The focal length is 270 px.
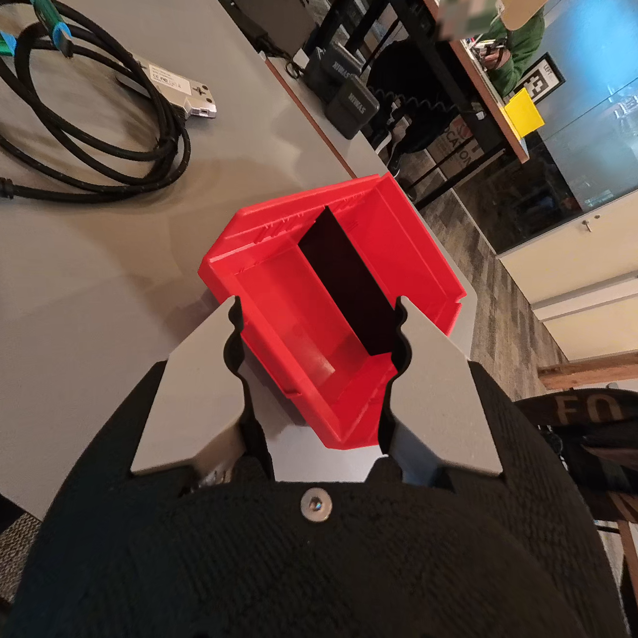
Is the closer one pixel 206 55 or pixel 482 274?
pixel 206 55

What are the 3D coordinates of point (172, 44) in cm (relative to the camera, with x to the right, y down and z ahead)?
(-19.2, -36.1, 35.2)

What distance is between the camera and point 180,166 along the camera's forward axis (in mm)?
269

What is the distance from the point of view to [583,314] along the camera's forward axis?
360.5 cm

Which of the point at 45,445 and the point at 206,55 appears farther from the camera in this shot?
the point at 206,55

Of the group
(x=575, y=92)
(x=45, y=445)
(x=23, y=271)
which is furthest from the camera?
(x=575, y=92)

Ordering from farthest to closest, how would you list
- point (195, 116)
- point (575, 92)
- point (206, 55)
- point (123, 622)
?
1. point (575, 92)
2. point (206, 55)
3. point (195, 116)
4. point (123, 622)

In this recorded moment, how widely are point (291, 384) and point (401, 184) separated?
272.9 cm

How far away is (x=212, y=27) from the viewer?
0.41 meters

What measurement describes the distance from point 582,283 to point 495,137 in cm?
330.0

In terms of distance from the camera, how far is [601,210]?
2931 millimetres

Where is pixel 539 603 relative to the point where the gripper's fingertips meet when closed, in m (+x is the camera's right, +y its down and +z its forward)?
(0.033, 0.055, -0.114)

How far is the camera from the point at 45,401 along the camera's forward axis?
0.569 feet

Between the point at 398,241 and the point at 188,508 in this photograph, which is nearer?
the point at 188,508

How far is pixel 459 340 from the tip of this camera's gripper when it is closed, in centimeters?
51.2

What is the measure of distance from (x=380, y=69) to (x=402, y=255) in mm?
1891

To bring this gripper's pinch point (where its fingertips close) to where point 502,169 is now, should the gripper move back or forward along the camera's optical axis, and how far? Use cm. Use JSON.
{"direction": "forward", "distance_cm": 302.6}

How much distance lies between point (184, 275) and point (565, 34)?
4014 mm

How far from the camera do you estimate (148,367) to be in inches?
8.43

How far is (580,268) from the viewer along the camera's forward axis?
3.35 metres

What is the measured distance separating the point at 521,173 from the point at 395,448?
4.20 meters

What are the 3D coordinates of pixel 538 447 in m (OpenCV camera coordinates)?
(0.052, 0.030, 0.064)

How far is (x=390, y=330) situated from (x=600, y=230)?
425.7cm

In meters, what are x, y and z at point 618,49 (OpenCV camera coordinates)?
(2.580, -2.325, 2.308)

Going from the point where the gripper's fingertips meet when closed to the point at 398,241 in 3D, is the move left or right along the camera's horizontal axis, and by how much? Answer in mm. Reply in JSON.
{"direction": "right", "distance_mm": 122}

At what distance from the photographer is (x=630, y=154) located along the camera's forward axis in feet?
8.63

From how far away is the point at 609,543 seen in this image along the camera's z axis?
2.53m
